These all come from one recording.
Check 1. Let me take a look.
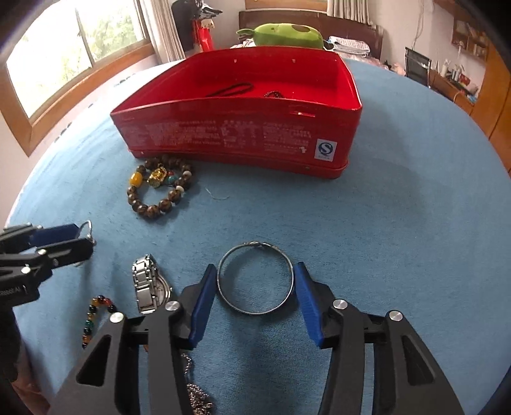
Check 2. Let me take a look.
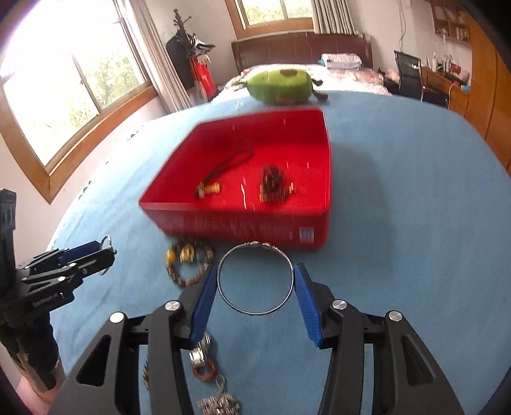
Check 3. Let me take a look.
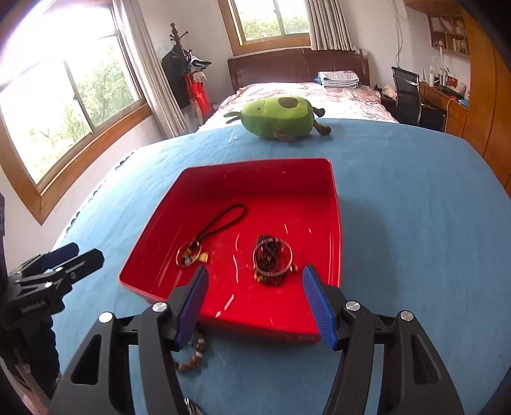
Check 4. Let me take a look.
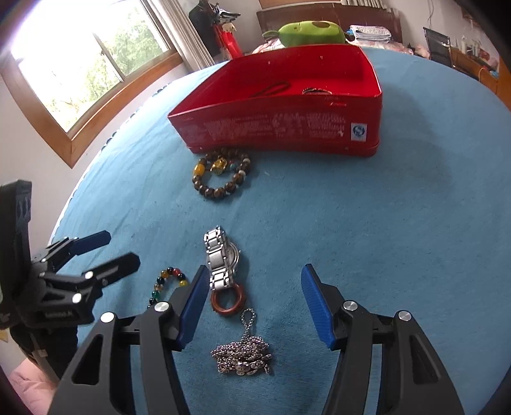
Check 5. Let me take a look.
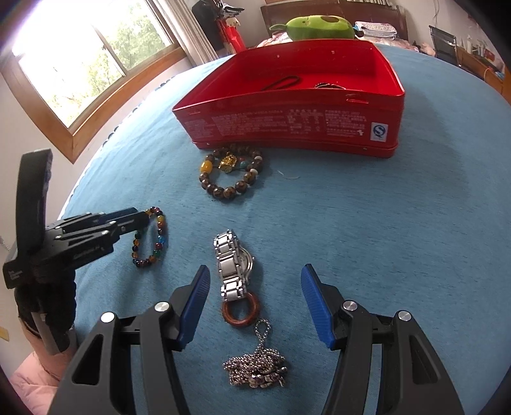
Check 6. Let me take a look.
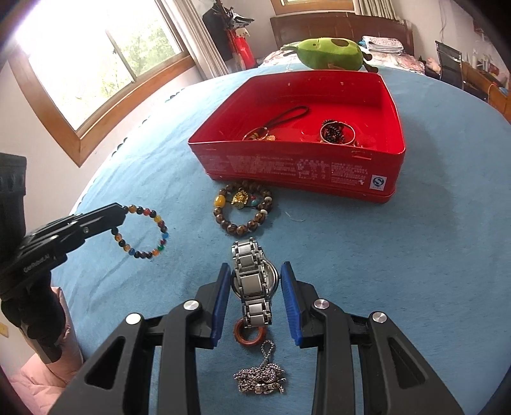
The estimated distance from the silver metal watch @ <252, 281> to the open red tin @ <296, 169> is 12.9 cm.
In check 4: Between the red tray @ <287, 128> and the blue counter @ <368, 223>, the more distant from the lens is the red tray.
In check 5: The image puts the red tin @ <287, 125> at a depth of 16.7 cm.
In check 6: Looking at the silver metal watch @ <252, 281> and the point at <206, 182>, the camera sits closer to the silver metal watch @ <252, 281>.
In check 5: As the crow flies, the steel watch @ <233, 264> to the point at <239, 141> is 14.0 cm.
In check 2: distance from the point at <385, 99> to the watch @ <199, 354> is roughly 72.2 cm
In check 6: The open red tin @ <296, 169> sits 19.5 cm from the camera.
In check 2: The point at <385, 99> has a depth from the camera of 41.6 cm.
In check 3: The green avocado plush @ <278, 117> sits 40.8 cm from the camera.
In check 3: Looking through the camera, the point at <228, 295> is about 23.1 cm away.
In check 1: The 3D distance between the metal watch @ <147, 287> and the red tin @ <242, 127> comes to 13.4 cm.
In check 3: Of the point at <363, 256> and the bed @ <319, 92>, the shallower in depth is the point at <363, 256>.
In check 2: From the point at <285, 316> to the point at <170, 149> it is 48.4 cm.
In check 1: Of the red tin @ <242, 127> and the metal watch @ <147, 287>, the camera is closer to the metal watch.
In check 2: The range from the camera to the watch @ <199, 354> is 16.0 cm.
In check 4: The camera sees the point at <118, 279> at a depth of 12.2 cm.
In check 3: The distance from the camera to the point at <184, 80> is 176.5 cm.
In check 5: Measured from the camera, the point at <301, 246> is 14.3 cm away.
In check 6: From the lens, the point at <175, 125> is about 46.4 cm away.
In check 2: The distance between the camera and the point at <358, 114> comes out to 37.6 cm.
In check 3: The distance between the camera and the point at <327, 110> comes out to 136.2 cm.
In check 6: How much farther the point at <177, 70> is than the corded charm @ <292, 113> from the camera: 103.7 cm.
